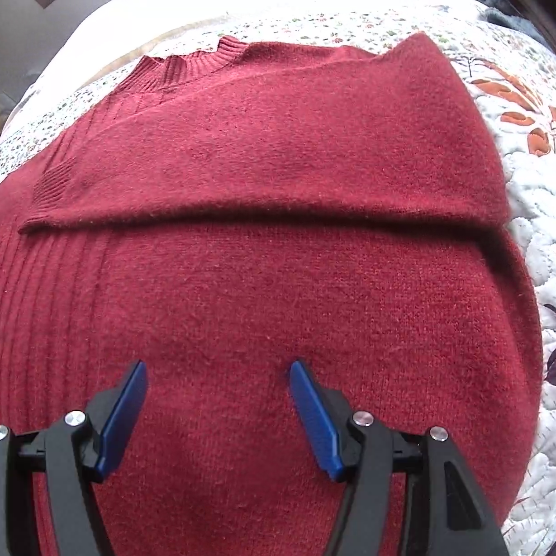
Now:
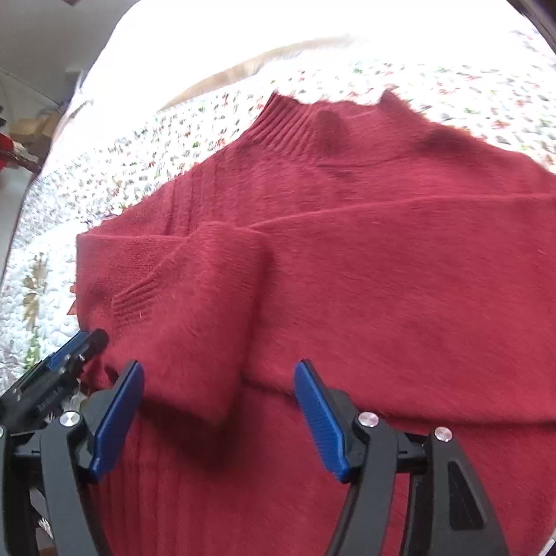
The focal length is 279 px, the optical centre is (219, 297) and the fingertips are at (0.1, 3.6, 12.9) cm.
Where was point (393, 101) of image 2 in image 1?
[226, 39]
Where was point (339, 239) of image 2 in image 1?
[148, 121]
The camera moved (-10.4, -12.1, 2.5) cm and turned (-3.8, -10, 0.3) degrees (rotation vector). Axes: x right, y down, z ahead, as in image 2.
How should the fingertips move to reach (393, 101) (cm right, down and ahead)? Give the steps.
In image 1: (226, 39)
Lens distortion: too large to triangulate
Depth ≈ 15.5 cm
Right of the camera ≈ 14.5 cm
Down from the camera ≈ -16.4 cm
Offset = (right, down, depth) − fingertips = (14.5, -16.4, 15.5) − (0.1, 3.6, 12.9) = (14.4, -20.0, 2.6) cm
Is that point where the fingertips would close? no
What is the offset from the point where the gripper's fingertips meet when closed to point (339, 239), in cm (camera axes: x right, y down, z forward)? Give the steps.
In image 1: (148, 121)
Lens distortion: too large to triangulate
Depth ≈ 16.8 cm
Right of the camera ≈ 7.8 cm
Down from the camera ≈ -3.8 cm
Offset = (right, down, depth) − fingertips = (7.8, -3.8, 16.8) − (0.1, 3.6, 12.9) = (7.7, -7.4, 3.9) cm
Is that point where the fingertips would close? no
